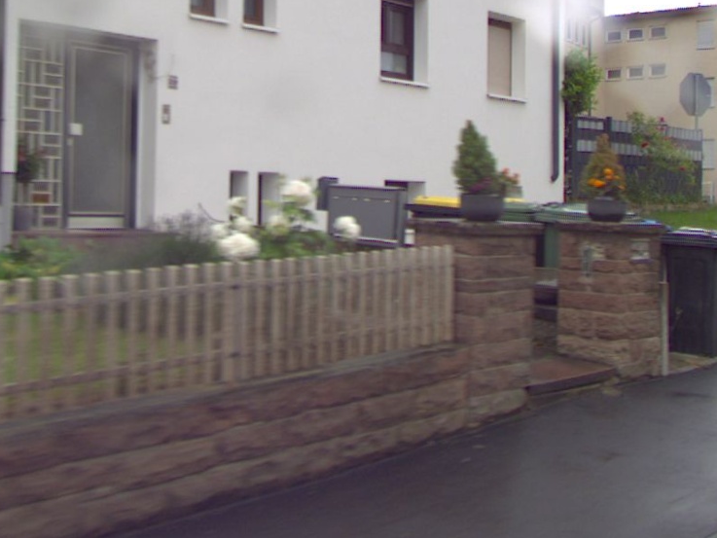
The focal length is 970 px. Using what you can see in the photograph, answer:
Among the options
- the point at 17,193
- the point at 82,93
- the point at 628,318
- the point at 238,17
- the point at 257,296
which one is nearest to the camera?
the point at 257,296

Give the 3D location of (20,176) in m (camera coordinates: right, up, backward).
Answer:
(-3.42, 0.88, -9.40)

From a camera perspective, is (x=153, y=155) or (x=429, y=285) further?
(x=153, y=155)

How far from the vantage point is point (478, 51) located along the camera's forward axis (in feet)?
50.6

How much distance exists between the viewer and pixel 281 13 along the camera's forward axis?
39.8ft

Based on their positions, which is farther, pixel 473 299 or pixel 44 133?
pixel 44 133

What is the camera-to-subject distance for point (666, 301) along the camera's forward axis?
23.5 feet

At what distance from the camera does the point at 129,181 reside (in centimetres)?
1089

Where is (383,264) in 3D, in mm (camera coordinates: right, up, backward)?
(111, 24, -4873)

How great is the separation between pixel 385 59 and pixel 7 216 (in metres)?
6.80

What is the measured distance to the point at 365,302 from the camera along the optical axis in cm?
564

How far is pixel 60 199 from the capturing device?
10.2 m

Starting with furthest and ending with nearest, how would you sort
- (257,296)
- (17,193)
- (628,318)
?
(17,193)
(628,318)
(257,296)

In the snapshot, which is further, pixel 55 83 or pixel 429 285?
pixel 55 83

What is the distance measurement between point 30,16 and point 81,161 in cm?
169

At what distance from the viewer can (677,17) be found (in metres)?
59.5

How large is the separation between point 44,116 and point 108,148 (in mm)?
964

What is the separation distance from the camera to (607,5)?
200ft

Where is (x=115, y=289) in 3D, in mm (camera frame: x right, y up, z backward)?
(-1514, -133, -5917)

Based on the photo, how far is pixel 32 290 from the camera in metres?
6.62

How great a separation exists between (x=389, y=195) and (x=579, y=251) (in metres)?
2.55

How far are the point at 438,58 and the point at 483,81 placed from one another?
120 cm

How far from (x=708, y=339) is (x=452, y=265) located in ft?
11.2
